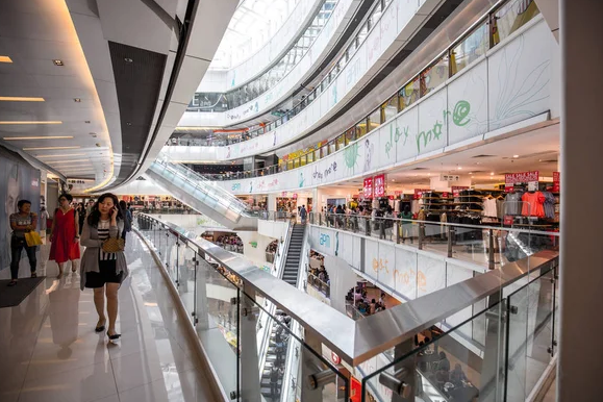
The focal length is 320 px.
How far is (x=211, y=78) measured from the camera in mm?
34985

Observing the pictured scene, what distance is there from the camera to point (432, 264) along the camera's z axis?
7327mm

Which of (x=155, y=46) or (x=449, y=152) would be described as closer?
(x=155, y=46)

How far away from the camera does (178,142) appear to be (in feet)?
116

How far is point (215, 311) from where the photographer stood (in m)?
2.66

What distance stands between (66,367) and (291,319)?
2.53 meters

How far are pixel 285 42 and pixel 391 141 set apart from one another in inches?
724

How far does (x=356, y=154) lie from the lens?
44.3 feet

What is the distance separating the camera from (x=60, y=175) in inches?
710

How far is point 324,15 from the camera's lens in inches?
821

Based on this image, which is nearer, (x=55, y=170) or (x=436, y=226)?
(x=436, y=226)

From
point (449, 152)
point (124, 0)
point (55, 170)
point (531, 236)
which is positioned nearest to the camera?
point (124, 0)

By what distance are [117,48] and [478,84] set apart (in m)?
6.19

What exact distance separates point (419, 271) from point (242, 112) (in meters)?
27.8

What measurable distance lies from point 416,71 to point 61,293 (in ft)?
40.5

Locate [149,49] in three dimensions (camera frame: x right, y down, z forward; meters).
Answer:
(-1.69, -1.68, 3.62)

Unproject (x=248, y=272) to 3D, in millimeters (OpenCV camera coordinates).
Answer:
(-329, 443, 2005)

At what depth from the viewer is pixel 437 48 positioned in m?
10.7

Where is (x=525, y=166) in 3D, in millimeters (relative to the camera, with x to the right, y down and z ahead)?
(6556, -1019, 9376)

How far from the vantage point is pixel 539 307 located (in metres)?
2.66

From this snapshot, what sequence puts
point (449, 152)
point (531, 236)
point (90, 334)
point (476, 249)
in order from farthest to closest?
point (449, 152)
point (476, 249)
point (531, 236)
point (90, 334)

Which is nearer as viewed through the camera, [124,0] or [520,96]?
[124,0]

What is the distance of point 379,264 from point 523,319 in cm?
769
